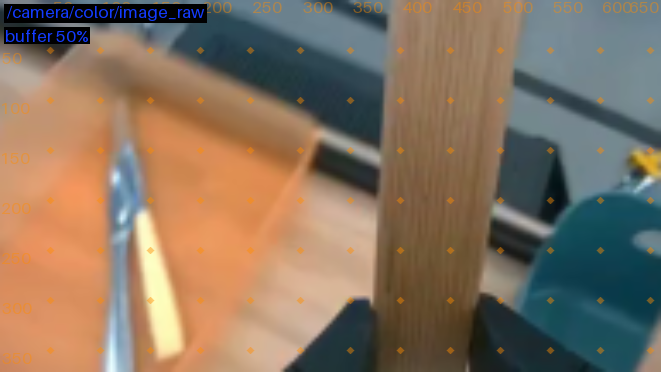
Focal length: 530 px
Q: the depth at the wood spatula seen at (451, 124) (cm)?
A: 8.6 cm
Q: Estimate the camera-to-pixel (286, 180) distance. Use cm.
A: 43.3 cm
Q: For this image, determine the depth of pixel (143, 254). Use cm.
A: 38.3 cm
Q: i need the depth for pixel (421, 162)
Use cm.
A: 8.9 cm
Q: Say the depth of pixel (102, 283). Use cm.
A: 38.5 cm
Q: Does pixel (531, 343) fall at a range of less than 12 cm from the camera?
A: yes
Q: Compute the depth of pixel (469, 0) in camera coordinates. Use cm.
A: 8.0 cm
